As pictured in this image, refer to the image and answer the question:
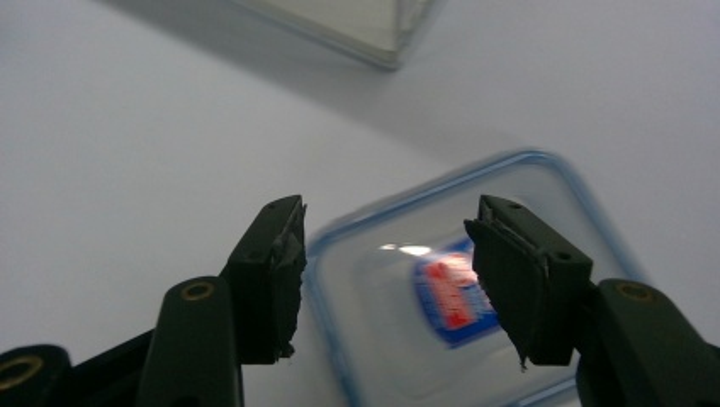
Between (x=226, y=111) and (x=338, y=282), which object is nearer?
(x=338, y=282)

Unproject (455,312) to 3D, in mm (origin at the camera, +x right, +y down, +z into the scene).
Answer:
(50, 57, 190)

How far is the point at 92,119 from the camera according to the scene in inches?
9.68

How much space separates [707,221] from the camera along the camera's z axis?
0.197 metres

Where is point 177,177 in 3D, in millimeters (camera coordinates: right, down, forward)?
(-112, -16, 227)

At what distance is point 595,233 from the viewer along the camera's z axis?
0.199 meters

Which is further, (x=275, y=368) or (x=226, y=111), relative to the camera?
(x=226, y=111)

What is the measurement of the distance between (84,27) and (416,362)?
0.326 meters

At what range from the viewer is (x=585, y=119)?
0.220 meters

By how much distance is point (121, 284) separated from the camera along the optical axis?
208 millimetres

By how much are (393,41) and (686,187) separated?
0.627ft

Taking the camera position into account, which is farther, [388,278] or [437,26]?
[437,26]

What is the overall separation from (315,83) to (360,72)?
0.031 metres

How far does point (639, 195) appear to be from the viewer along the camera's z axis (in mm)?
204

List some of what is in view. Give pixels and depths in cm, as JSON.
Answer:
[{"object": "container", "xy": [399, 340], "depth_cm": 18.8}]

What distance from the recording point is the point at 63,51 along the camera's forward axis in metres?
0.267

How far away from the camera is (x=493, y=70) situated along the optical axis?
235 mm

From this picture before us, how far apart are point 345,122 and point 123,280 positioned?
15.9 cm
